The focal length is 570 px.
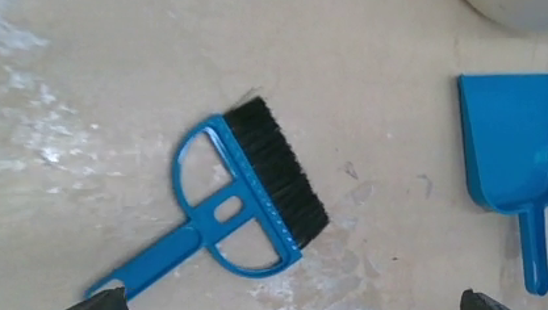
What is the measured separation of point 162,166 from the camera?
0.338 metres

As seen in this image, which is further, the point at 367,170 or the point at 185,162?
the point at 367,170

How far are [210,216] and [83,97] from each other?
0.097m

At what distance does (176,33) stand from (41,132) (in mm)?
94

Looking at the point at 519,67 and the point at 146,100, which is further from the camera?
the point at 519,67

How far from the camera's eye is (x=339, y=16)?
0.392 m

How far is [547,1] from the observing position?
1.256ft

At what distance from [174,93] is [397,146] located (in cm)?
16.7

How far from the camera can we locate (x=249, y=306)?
1.176ft

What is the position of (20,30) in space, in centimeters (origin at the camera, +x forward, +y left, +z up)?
(30.9, 13.0, 6.3)

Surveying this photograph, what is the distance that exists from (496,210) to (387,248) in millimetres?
98

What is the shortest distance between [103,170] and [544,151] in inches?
14.39

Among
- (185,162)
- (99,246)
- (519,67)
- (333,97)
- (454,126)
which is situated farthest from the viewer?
(519,67)

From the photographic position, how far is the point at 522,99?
0.465m

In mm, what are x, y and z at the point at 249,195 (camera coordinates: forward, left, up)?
(356, 15, -26)

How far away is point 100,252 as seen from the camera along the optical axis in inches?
12.65

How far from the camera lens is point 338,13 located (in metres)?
0.392

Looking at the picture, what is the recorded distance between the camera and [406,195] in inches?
16.31

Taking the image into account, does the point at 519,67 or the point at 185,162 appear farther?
the point at 519,67

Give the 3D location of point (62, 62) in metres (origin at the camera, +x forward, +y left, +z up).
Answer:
(0.317, 0.112, 0.048)

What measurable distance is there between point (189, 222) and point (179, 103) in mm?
71

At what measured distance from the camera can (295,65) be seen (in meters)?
0.377

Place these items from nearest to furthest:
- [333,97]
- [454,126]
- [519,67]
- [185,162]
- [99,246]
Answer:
[99,246]
[185,162]
[333,97]
[454,126]
[519,67]
